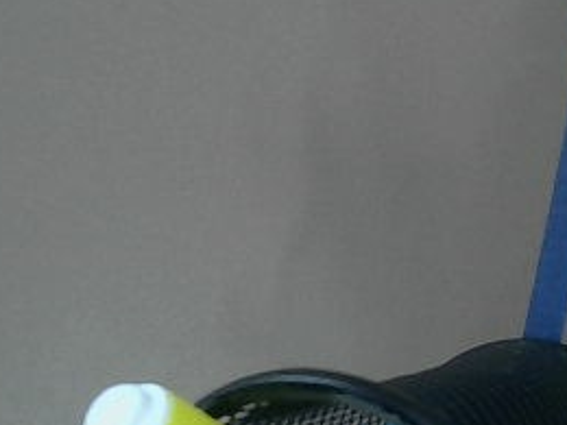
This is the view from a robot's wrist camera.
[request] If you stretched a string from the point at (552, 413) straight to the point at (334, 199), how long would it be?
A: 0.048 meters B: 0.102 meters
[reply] B
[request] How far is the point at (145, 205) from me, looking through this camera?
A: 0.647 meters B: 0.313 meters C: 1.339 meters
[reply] B
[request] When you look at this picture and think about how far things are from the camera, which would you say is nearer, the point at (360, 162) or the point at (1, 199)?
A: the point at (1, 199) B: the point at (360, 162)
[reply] B
